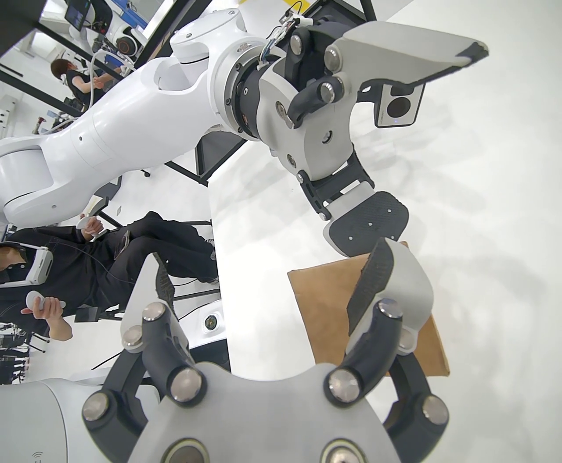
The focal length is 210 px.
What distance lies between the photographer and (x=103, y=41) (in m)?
1.57

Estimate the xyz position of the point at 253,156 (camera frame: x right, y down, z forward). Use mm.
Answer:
(-41, -138, 400)

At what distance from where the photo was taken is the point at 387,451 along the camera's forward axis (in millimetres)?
47

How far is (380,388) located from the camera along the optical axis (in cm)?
19.4

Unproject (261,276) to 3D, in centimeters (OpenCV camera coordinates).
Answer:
(-1.9, 7.0, 31.3)

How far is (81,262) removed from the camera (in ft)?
2.81

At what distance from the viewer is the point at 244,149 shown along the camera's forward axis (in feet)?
1.39

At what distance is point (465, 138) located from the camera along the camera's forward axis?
0.673ft

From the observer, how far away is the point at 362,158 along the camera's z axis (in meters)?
0.27

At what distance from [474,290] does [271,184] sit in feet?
0.93

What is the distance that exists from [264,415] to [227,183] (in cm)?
41.0

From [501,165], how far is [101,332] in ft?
8.01

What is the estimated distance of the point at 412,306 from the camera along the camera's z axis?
0.07 metres

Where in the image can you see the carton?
[326,306]

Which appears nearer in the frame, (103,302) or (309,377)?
(309,377)

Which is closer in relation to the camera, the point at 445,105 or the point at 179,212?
the point at 445,105

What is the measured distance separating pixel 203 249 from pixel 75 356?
1941mm
